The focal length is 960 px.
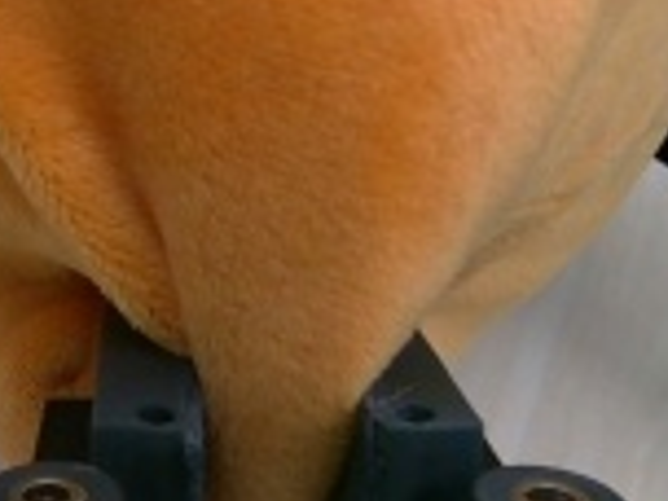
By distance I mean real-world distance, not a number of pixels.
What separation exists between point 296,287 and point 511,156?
2.1 centimetres

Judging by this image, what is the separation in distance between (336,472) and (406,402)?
1.2cm

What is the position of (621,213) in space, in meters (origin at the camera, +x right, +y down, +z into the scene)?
(0.110, -0.014, 0.401)

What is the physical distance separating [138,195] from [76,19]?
15mm

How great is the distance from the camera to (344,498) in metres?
0.085

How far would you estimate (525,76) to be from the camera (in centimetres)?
8.1

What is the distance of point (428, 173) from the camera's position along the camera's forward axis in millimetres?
79

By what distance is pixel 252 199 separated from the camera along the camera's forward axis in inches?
3.08

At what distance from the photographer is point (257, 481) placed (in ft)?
0.292

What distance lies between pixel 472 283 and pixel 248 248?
1.86 inches

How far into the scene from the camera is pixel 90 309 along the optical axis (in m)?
0.096

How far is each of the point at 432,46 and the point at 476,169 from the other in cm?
1.2

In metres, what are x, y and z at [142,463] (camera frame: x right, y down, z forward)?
(-0.016, 0.017, 0.075)

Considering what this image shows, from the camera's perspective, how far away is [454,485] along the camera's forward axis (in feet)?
0.261

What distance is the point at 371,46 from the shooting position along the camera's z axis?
7.5 centimetres

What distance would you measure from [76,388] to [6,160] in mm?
27

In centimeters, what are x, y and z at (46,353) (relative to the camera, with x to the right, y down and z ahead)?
(-3.0, 1.1, 9.5)

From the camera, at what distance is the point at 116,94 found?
0.251ft
